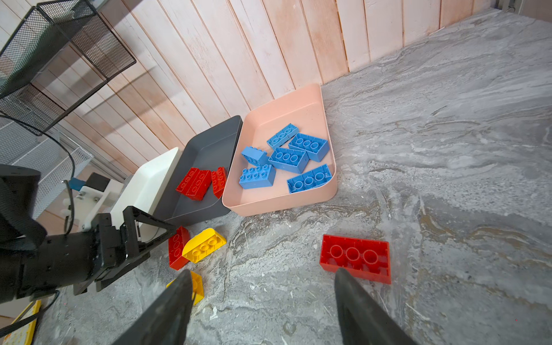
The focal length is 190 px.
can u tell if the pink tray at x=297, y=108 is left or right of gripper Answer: Right.
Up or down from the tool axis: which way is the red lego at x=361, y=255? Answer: Down.
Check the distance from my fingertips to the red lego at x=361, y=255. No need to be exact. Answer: 0.15 m.
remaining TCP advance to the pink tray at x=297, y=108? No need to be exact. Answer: 0.40 m.
